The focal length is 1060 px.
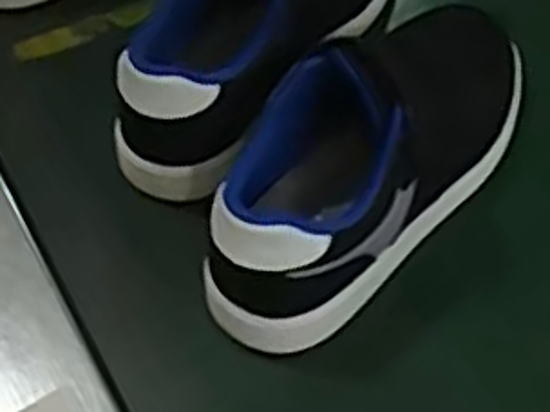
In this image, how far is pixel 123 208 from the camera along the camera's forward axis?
0.54 meters

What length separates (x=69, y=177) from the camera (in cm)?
54.5

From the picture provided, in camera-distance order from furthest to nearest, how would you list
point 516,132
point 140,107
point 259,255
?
point 516,132, point 140,107, point 259,255

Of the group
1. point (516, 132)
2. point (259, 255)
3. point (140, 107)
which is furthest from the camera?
point (516, 132)

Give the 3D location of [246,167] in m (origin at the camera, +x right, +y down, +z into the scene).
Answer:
(-0.013, -0.018, 0.486)

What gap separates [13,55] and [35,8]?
4.1 cm

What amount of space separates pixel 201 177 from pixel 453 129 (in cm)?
12.6

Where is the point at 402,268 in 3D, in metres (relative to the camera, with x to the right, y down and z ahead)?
(0.063, 0.031, 0.531)

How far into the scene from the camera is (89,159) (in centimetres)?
54.8

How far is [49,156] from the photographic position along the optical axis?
546mm

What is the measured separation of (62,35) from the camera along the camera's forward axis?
59.3 cm

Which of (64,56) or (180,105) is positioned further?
(64,56)

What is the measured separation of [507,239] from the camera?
0.54 m

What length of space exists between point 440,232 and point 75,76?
21.8cm

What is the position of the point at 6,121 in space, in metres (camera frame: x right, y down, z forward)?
(-0.141, -0.044, 0.544)

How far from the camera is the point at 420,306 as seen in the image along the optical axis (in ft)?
1.73

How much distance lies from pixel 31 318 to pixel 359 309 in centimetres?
15.7

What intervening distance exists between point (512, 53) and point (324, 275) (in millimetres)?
192

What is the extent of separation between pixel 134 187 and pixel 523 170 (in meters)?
0.20

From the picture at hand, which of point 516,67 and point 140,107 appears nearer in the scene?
point 140,107

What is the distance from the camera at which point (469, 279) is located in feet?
1.74

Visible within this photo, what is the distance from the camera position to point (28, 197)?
0.54 meters

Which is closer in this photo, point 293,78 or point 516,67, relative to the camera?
point 293,78
